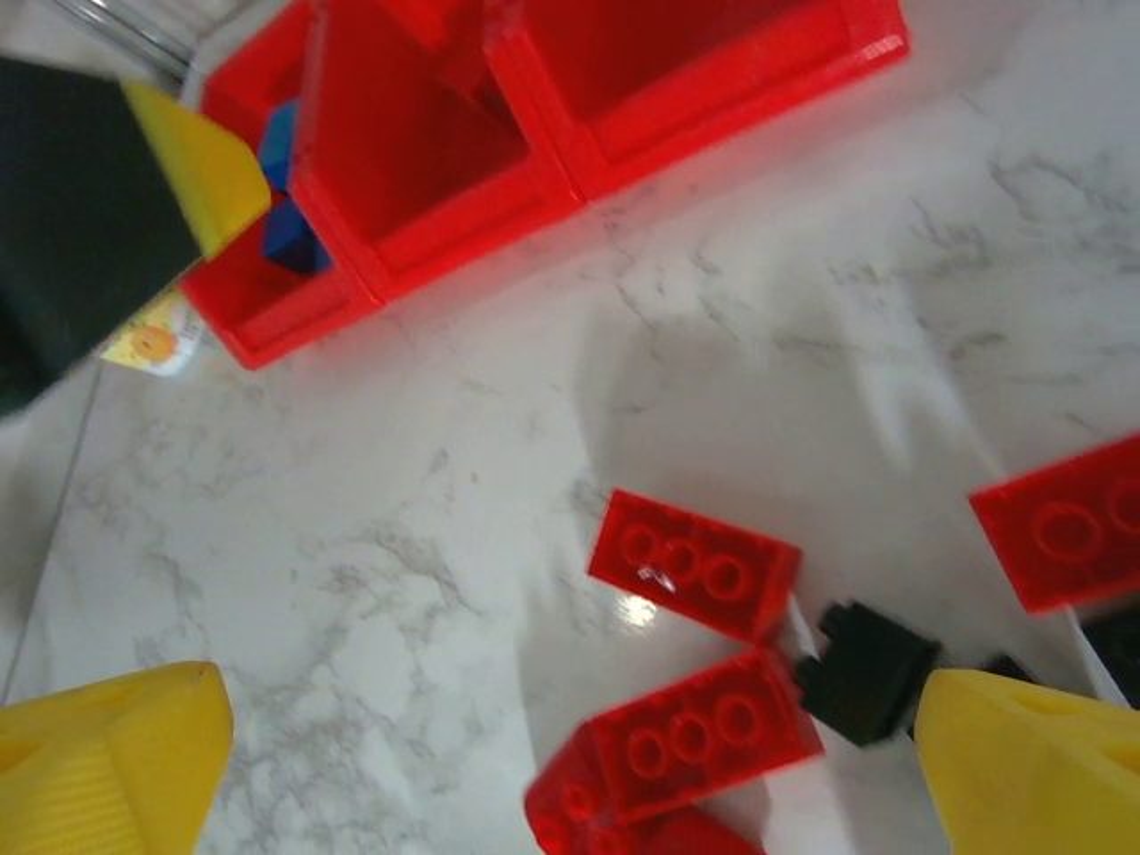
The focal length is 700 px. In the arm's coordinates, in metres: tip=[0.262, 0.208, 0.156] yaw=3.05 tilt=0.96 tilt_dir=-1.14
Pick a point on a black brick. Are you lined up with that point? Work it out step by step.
Black brick: at (868, 668)
Spot straight below the gripper: (833, 700)
Error right in the image: about 0.009 m
Error up in the image: about 0.008 m
Image right, in the arm's axes = (cos(yaw), sin(yaw)) = (cos(3.05), sin(3.05)) = (-0.996, 0.091)
Image up, in the arm's axes = (-sin(yaw), cos(yaw)) = (-0.091, -0.996)
Move = error right * image right + error up * image up = 0.009 * (-0.996, 0.091) + 0.008 * (-0.091, -0.996) = (-0.010, -0.007) m
Target = tip + move = (0.262, 0.208) + (-0.010, -0.007) = (0.252, 0.201) m
Length of the move = sqrt((-0.010)^2 + (-0.007)^2) = 0.012 m
Lined up (within 0.02 m)? 0.012 < 0.02, so yes
